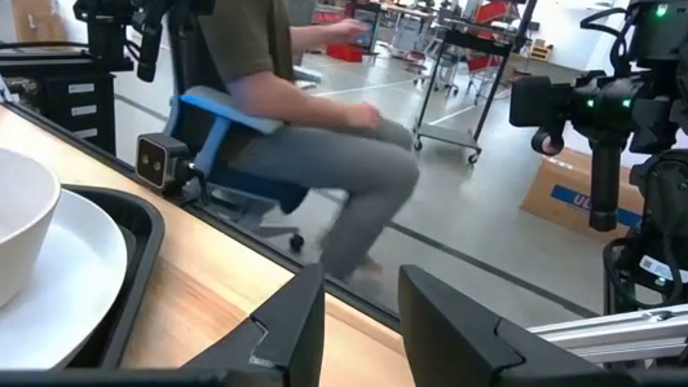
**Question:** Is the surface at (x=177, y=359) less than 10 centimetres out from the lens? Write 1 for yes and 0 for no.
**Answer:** 0

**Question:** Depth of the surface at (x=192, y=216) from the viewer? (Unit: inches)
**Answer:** It's 15.5 inches away.

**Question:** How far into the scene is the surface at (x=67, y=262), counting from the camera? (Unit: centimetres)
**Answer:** 27.6 centimetres from the camera.

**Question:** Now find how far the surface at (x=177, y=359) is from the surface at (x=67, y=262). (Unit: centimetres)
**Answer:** Around 10.6 centimetres, point to point.

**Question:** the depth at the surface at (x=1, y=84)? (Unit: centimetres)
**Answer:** I'd estimate 55.0 centimetres.

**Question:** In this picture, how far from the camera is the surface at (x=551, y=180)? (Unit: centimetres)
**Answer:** The surface at (x=551, y=180) sits about 227.5 centimetres away.

